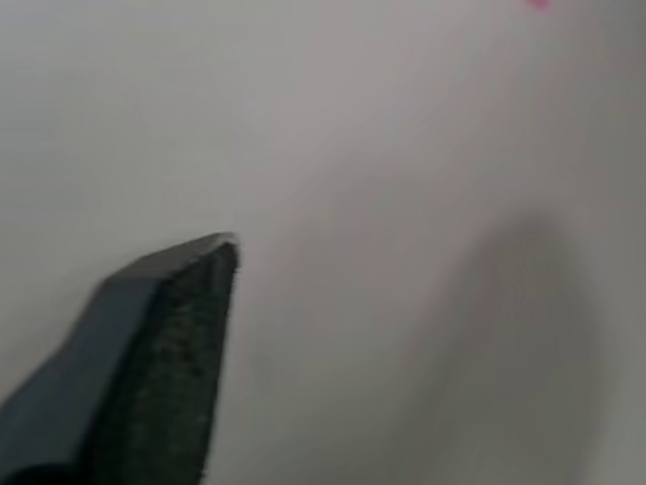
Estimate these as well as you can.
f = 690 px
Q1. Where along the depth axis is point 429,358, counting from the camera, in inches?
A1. ~4.9 in.

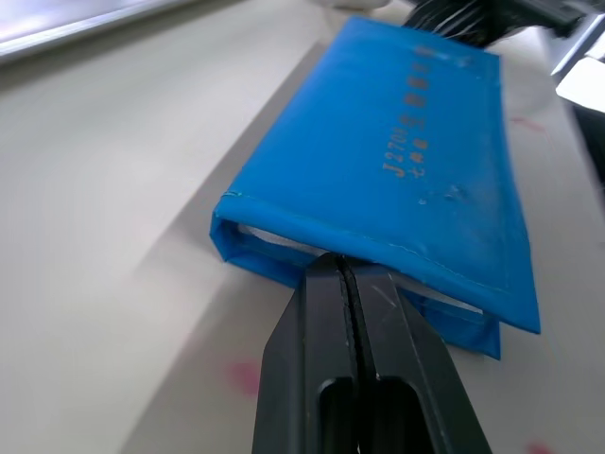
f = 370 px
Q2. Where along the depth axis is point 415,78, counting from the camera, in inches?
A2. ~6.2 in.

